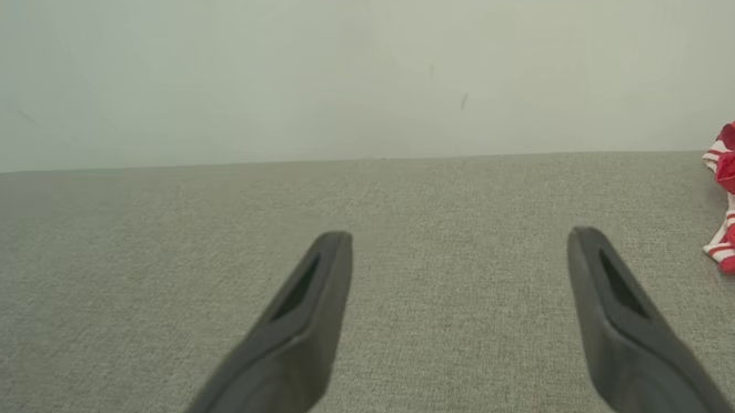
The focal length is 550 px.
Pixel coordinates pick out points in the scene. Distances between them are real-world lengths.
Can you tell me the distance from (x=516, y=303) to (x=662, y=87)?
36.3cm

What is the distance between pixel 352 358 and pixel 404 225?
4.25 inches

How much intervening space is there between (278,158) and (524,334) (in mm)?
475

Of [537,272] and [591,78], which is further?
[591,78]

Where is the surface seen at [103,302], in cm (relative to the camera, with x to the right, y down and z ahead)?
(-13.9, 5.1, 32.5)

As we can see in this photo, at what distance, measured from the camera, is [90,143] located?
0.74m

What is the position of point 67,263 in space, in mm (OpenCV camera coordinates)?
(-179, 34, 371)

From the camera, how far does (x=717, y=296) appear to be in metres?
0.23

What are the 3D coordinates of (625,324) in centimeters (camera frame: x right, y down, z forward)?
(3.9, 1.8, 7.7)

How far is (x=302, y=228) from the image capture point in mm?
358

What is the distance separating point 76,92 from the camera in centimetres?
70.7

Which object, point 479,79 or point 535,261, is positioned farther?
point 479,79

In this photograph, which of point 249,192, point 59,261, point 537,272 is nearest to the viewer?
point 537,272

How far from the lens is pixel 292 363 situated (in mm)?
83

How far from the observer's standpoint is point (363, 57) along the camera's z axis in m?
0.58

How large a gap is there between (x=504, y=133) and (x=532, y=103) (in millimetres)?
45

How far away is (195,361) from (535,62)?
41.2 centimetres

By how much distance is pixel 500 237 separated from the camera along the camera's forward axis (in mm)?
310

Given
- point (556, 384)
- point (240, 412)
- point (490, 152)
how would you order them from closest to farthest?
point (240, 412), point (556, 384), point (490, 152)

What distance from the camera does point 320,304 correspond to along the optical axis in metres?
0.09

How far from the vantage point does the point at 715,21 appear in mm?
451

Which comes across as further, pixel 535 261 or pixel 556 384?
pixel 535 261

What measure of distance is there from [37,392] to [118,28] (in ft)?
1.57
